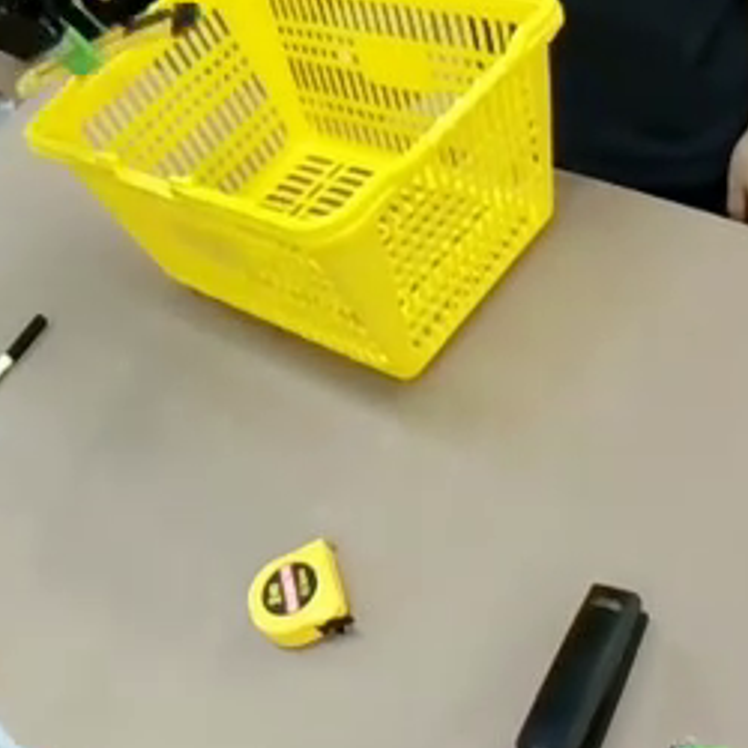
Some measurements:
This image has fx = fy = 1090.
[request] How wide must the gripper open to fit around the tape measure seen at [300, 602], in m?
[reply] To fit around the tape measure seen at [300, 602], the fingers should spread 0.060 m.
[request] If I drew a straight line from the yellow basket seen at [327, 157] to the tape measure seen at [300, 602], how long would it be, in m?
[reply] The real-world distance between the yellow basket seen at [327, 157] and the tape measure seen at [300, 602] is approximately 0.450 m.
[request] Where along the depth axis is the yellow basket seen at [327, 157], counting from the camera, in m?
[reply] Measured from the camera, the yellow basket seen at [327, 157] is 0.942 m away.
